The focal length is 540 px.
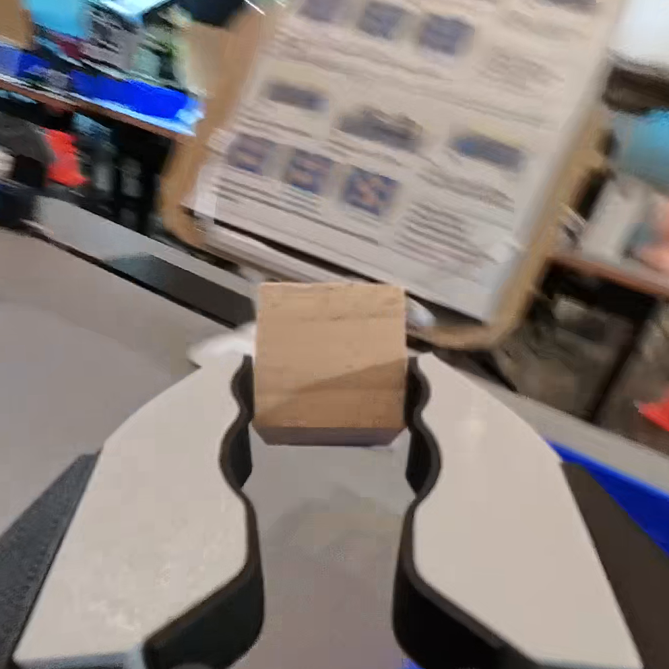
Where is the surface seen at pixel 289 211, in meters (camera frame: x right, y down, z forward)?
(-0.039, -0.101, 0.473)

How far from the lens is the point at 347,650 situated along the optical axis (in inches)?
11.23

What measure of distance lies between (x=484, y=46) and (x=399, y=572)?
487 mm

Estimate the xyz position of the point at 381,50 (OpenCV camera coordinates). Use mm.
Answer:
(39, -236, 487)

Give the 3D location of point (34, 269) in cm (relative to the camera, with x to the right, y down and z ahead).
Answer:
(-36.6, -7.5, 66.8)

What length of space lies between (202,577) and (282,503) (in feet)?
1.089

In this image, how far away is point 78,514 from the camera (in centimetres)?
7.9

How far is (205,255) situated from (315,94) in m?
2.559

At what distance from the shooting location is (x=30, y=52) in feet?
8.963

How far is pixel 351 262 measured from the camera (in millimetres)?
452

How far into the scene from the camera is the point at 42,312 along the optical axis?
22.37 inches

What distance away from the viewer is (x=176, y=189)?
0.514 m

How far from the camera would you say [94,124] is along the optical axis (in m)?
2.405

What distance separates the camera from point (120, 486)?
8.5cm

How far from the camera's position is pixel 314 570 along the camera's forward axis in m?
0.334
